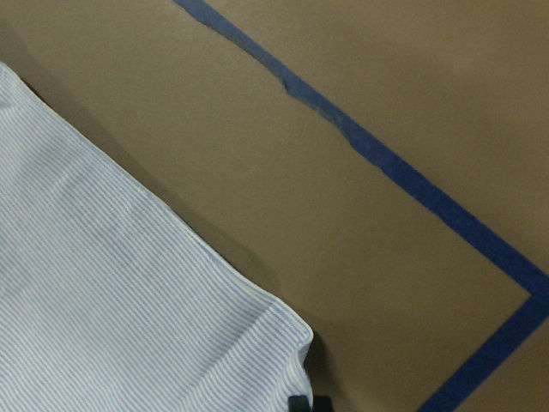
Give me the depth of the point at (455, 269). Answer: ~6.7 inches
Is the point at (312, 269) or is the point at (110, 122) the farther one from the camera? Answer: the point at (110, 122)
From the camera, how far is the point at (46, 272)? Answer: ~8.8 inches
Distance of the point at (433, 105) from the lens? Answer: ~6.9 inches
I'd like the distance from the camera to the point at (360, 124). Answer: ~7.2 inches
